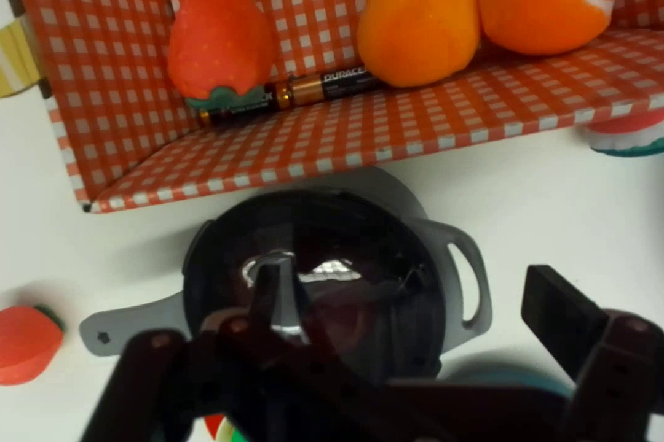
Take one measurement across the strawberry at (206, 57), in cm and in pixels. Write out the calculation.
Real size: about 4.8 cm
Edge pixels: (167, 57), (273, 57)
Apparent size = 273 - 167 = 106 px
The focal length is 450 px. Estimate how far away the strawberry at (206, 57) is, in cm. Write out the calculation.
Depth = focal length * real size / apparent size = 450 * 4.8 / 106 = 20.4 cm
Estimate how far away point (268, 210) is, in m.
0.173
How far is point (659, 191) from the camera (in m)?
0.239
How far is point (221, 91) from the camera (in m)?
0.203
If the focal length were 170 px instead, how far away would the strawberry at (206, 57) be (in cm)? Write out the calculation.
Depth = focal length * real size / apparent size = 170 * 4.8 / 106 = 7.7 cm
